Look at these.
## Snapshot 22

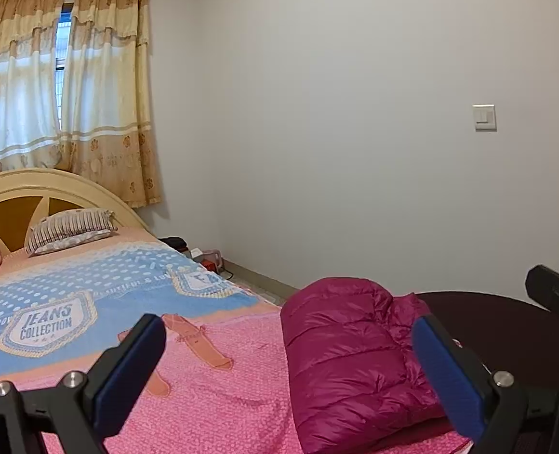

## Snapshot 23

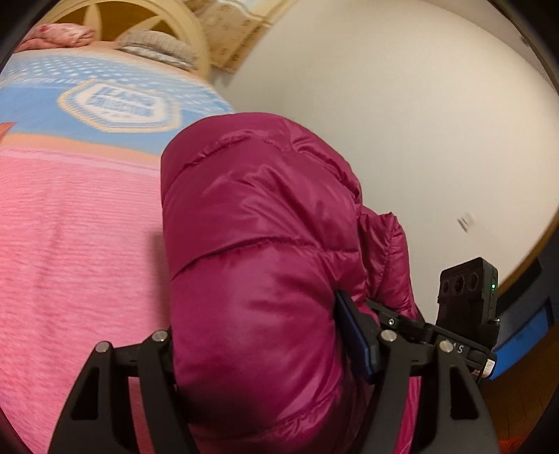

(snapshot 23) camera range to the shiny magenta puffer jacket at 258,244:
8.3 centimeters
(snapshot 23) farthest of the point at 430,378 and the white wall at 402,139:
the white wall at 402,139
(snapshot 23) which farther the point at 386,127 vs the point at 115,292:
the point at 386,127
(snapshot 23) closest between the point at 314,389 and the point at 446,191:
the point at 314,389
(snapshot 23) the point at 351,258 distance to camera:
10.8 centimeters
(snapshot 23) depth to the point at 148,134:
31.9 centimeters
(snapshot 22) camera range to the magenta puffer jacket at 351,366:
30.8 centimeters
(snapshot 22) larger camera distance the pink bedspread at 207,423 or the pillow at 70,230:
the pillow
